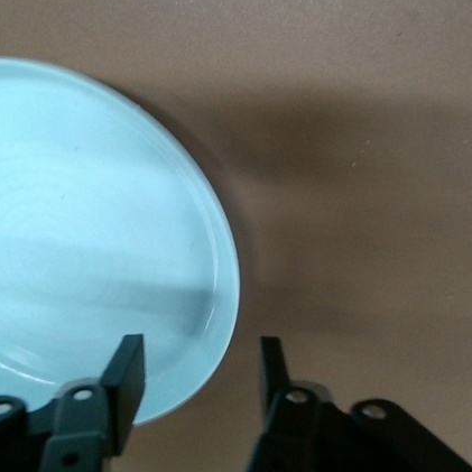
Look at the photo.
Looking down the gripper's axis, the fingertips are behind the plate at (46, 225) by 0.05 m.
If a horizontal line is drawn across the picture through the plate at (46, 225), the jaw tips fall below it.
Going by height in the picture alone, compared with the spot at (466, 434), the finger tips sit higher.
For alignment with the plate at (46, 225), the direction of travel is left.
